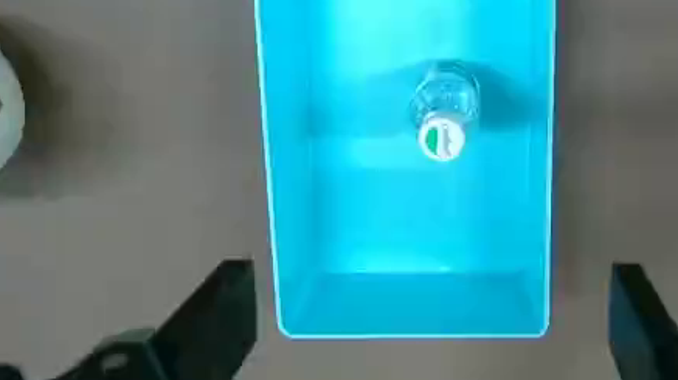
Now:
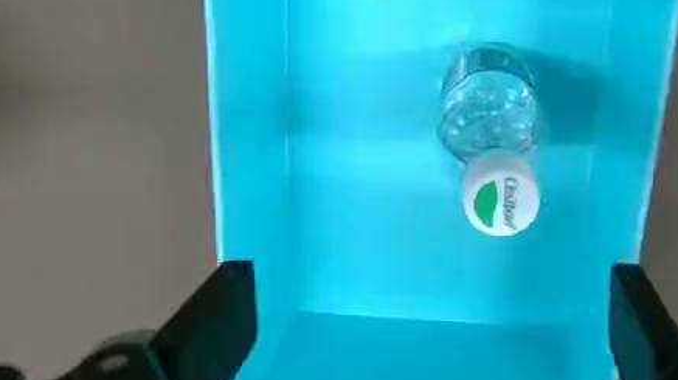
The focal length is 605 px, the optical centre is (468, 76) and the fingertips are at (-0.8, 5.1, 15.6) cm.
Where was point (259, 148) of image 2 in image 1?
[293, 145]
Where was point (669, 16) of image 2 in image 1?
[548, 31]
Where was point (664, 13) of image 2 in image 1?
[541, 27]
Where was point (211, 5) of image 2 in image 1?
[261, 49]
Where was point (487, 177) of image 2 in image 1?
[431, 124]
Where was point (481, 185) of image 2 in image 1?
[428, 129]
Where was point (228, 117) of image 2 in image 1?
[274, 128]
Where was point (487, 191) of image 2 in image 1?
[432, 132]
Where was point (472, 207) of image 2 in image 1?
[424, 145]
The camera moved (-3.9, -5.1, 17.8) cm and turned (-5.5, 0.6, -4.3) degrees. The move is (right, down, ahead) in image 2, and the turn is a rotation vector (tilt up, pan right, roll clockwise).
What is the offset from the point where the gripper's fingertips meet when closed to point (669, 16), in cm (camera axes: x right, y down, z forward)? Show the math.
In image 1: (548, 31)
Lens distortion: small
Without the rotation = (548, 31) rotated by (5.5, -0.6, 4.3) degrees = (548, -22)
Parallax in x = 548 - 669 = -121 px
Pixels from centre = 548 - 468 = 80 px
Depth = (focal length · move right - pixels from centre · move ahead) / parallax = (605 · (-3.9) - 80 · 17.8) / (-121) = (-2359.5 - 1424) / (-121) = -3783.5 / (-121) = 31.3 cm
Right of the camera = (x - centre x) · depth / focal length = (669 - 468) · 31.3 / 605 = 10.4 cm
Down from the camera = (y - centre y) · depth / focal length = (16 - 76) · 31.3 / 605 = -3.1 cm
From the fingertips = (right, down, depth) - fingertips = (10.4, -3.1, 31.3) - (-0.8, 5.1, 15.6) = (11.2, -8.2, 15.7) cm
Would closing now pinch that exact spot? no
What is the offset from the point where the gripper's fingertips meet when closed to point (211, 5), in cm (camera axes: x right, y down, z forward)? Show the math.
In image 1: (261, 49)
Lens distortion: small
Without the rotation = (261, 49) rotated by (5.5, -0.6, 4.3) degrees = (257, -26)
Parallax in x = 257 - 211 = 46 px
Pixels from centre = 257 - 468 = -211 px
Depth = (focal length · move right - pixels from centre · move ahead) / parallax = (605 · (-3.9) - (-211) · 17.8) / 46 = (-2359.5 - (-3755.8)) / 46 = 1396.3 / 46 = 30.4 cm
Right of the camera = (x - centre x) · depth / focal length = (211 - 468) · 30.4 / 605 = -12.9 cm
Down from the camera = (y - centre y) · depth / focal length = (5 - 76) · 30.4 / 605 = -3.6 cm
From the fingertips = (right, down, depth) - fingertips = (-12.9, -3.6, 30.4) - (-0.8, 5.1, 15.6) = (-12.1, -8.7, 14.8) cm
Would closing now pinch that exact spot? no
